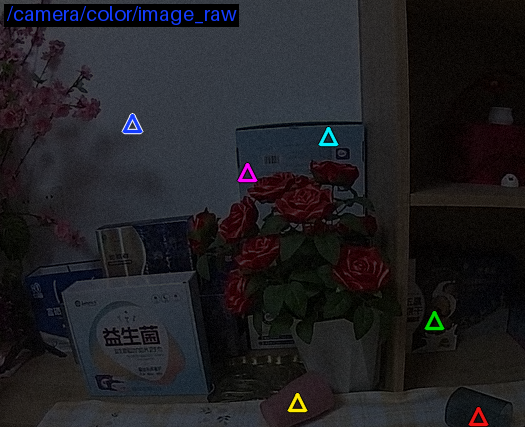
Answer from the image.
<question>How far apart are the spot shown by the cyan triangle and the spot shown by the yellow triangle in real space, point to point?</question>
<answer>About 21.2in.</answer>
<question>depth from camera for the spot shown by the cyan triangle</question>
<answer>About 35.0in.</answer>
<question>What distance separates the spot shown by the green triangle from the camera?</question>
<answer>About 33.2in.</answer>
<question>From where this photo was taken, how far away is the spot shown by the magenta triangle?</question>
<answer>About 36.3in.</answer>
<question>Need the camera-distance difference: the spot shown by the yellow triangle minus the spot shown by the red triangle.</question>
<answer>About 3.7in.</answer>
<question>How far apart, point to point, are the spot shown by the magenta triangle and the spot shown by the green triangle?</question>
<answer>About 20.2in.</answer>
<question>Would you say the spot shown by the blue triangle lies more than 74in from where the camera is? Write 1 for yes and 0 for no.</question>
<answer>0</answer>
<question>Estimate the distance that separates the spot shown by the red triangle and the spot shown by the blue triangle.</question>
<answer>About 37.8in.</answer>
